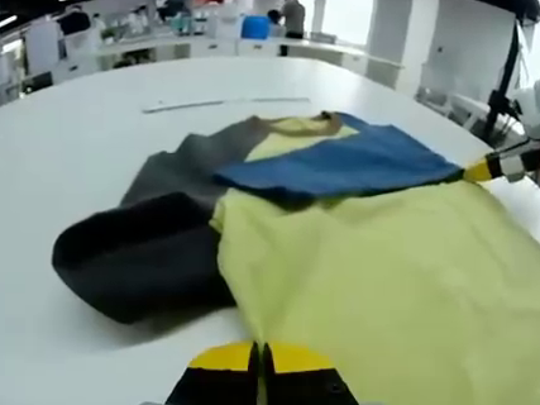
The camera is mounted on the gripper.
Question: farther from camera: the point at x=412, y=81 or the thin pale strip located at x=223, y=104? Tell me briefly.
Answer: The point at x=412, y=81 is further away.

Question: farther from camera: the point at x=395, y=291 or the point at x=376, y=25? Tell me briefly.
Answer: The point at x=376, y=25 is further away.

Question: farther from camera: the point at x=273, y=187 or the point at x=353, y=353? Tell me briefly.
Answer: The point at x=273, y=187 is further away.

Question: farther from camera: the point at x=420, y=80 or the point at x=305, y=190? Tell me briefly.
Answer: The point at x=420, y=80 is further away.

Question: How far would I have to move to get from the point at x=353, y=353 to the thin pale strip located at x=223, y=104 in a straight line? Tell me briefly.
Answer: I get 38.7 cm.

